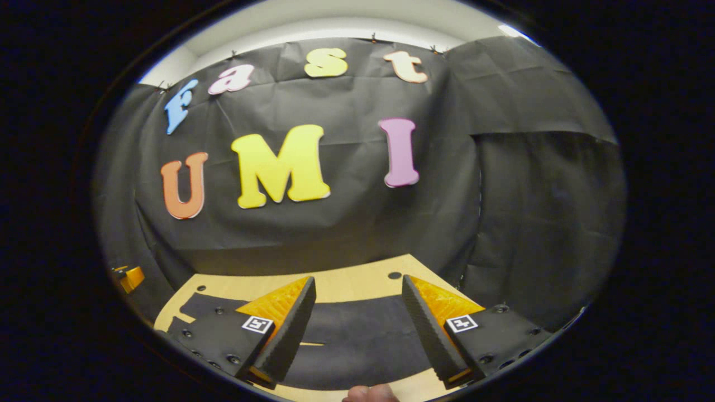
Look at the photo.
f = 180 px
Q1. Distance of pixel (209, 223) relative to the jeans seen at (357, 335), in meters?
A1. They're about 0.735 m apart.

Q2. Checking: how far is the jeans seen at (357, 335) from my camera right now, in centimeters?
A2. About 33.7 cm.

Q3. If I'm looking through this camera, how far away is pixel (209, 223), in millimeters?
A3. That's 577 mm.

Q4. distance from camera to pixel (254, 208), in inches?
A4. It's 25.4 in away.

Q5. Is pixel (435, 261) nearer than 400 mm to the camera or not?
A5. No

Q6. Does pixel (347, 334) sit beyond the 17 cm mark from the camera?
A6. Yes

